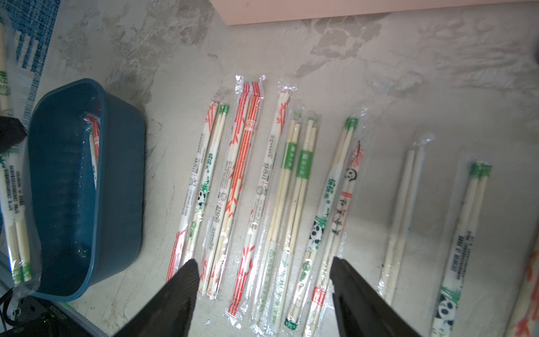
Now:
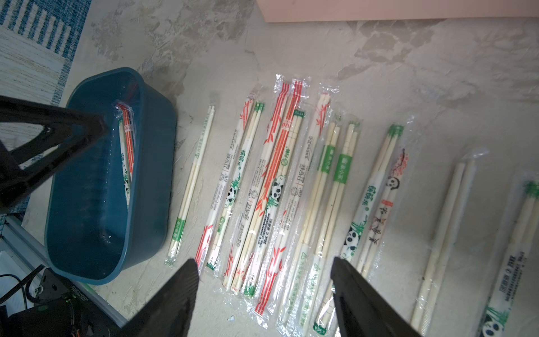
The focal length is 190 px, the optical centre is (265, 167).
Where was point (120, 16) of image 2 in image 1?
[86, 27]
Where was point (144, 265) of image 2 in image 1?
[121, 276]
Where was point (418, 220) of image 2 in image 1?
[376, 209]
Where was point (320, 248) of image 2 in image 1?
[287, 244]
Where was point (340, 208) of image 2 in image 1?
[303, 203]
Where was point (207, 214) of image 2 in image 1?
[179, 220]
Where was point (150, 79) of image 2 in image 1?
[118, 89]
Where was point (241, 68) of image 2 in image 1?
[205, 72]
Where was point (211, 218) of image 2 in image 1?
[183, 224]
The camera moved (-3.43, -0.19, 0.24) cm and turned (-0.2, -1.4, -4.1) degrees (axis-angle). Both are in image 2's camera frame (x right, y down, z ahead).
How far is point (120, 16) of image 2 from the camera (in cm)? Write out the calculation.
Same point in image 1: (86, 27)
Lens distortion: small, but non-square pixels can throw off triangulation
Depth by eye ≈ 38.0 cm
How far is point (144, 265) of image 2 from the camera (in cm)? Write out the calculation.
Same point in image 1: (121, 276)
Lens distortion: small, but non-square pixels can throw off triangulation
Depth by eye ≈ 27.5 cm
